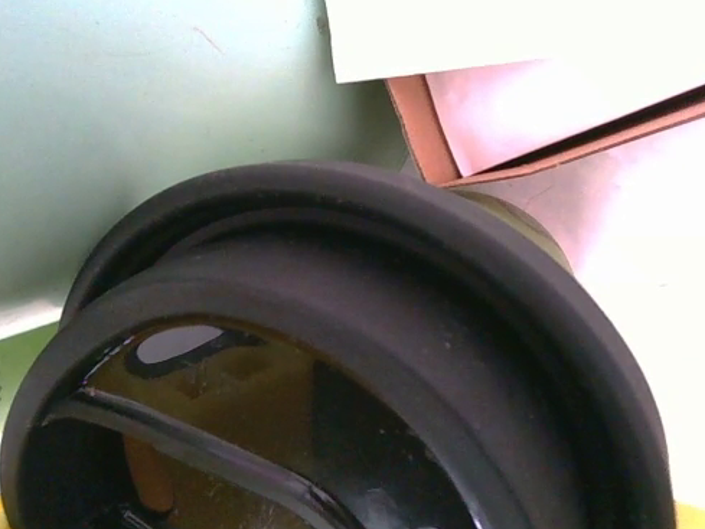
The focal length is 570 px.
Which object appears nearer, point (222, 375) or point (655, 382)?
point (222, 375)

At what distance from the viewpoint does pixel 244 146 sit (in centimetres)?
9.7

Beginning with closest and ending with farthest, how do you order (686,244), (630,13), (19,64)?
(19,64) → (630,13) → (686,244)

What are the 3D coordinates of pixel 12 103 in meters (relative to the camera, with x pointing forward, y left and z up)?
(0.062, 0.039, 0.018)

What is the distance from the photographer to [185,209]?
7.2cm

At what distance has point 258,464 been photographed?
6.4 centimetres

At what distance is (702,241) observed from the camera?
146 millimetres

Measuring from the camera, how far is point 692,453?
0.513 ft

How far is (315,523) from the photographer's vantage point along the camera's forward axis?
63 millimetres

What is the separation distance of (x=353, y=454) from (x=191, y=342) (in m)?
0.023

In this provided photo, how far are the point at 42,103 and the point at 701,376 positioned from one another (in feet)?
0.528

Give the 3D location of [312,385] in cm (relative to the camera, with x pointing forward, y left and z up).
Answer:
(6.1, 0.4, -1.3)

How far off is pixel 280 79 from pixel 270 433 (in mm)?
62

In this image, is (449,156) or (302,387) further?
(449,156)

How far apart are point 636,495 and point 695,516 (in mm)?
26

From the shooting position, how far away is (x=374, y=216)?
2.56 inches

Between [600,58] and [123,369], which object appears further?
[600,58]

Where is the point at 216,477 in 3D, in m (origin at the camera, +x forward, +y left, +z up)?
(0.070, 0.017, -0.027)

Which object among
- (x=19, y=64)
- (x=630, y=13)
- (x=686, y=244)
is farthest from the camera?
(x=686, y=244)

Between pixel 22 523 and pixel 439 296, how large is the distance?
0.206 ft

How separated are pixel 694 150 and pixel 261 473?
132mm

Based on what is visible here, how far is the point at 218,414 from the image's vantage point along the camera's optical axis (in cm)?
6.7

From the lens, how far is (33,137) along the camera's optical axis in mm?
65
